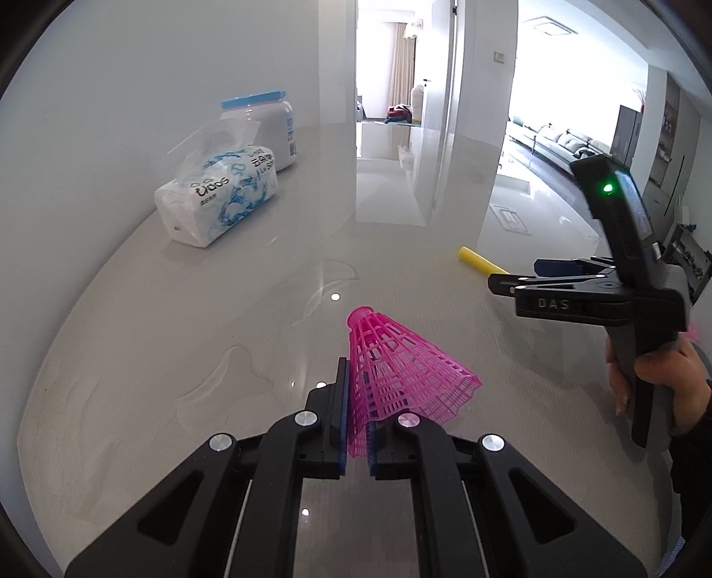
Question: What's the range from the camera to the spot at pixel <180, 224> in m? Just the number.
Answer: 0.276

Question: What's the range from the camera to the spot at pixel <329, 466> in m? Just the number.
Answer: 0.064

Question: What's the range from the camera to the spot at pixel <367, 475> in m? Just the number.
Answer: 0.137

